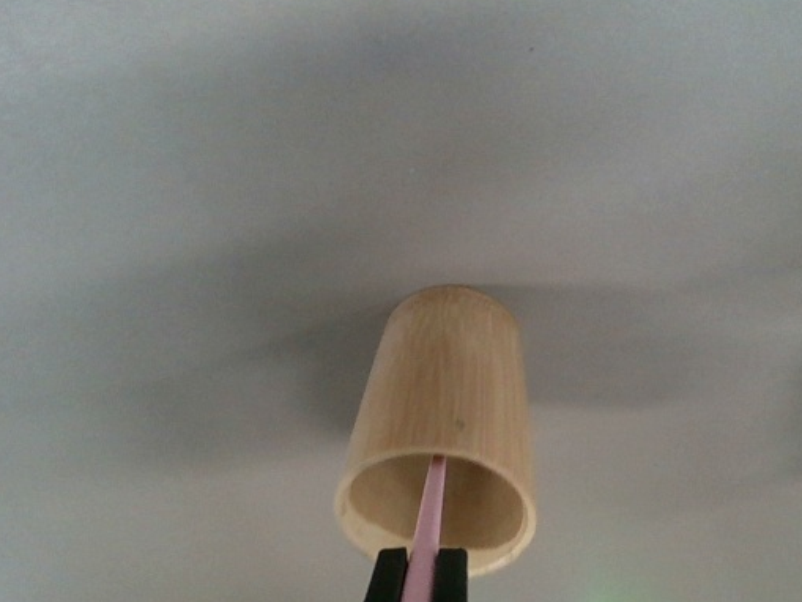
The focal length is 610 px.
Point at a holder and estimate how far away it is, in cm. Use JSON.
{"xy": [446, 386], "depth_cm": 26.6}
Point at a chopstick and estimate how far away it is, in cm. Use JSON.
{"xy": [432, 505], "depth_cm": 19.0}
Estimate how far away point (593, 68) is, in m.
0.266
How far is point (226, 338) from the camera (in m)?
0.357
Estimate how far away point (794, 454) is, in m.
0.394
